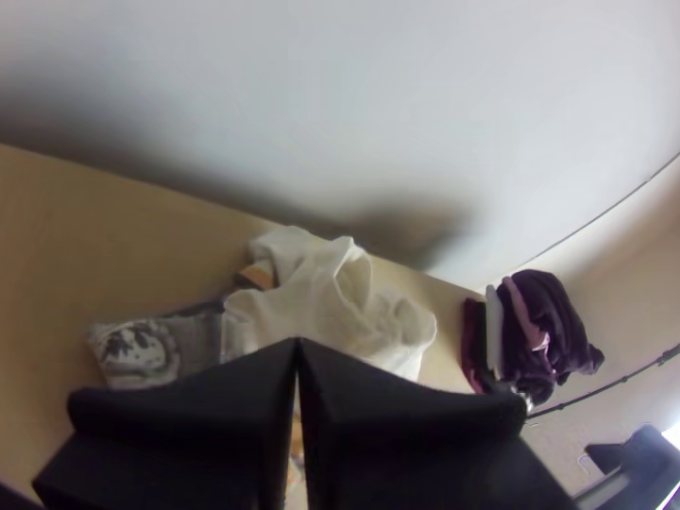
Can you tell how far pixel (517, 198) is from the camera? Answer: About 67.2 centimetres.
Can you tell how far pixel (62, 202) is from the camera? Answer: About 22.1 centimetres.
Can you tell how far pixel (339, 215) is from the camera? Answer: About 61.6 centimetres.
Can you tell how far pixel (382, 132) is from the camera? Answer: About 45.9 centimetres.
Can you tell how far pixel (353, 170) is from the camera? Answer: About 51.7 centimetres.
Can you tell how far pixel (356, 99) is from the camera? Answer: About 39.8 centimetres.
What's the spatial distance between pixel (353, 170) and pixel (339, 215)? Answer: About 11.9 centimetres.
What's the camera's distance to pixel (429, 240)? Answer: About 76.1 centimetres.
